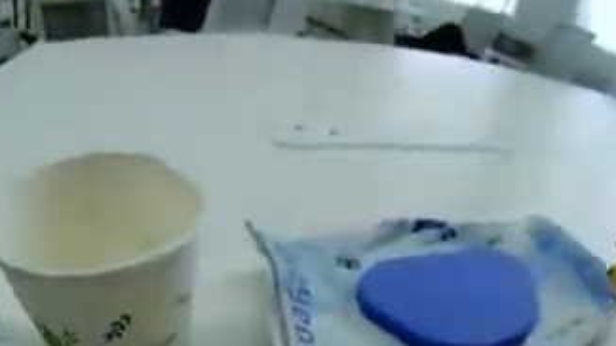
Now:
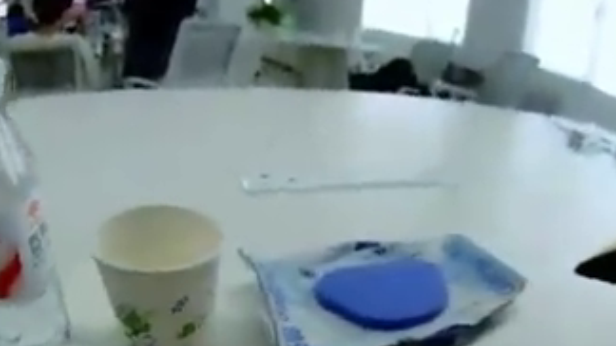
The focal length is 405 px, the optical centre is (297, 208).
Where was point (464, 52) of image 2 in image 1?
[515, 23]
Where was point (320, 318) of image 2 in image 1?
[361, 337]
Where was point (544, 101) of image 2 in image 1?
[597, 79]
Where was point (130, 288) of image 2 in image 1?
[36, 297]
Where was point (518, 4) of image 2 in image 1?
out of view
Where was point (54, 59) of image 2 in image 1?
[85, 11]
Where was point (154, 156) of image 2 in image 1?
[167, 102]
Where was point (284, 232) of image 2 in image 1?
[318, 201]
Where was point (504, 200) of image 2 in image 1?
[581, 180]
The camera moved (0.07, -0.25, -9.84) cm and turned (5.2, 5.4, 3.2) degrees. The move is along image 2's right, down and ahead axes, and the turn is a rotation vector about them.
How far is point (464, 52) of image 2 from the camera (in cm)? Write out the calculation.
Match in image 1: (515, 23)
Lens distortion: too large to triangulate
Depth ~ 301.1 cm
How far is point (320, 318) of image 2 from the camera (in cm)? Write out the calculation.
Match in image 1: (361, 337)
Lens distortion: small
With the camera's turn undone = (361, 337) rotated by (-5.2, -5.4, -3.2) degrees = (332, 374)
Parallax in y = 374 - 318 = 56 px
Pixels from centre = 374 - 208 = 166 px
Depth = (focal length * move down - pixels from centre * move ahead) / parallax = (405 * (-0.25) - 166 * (-9.84)) / 56 = (-101.25 - (-1633.44)) / 56 = 1532.19 / 56 = 27.4 cm
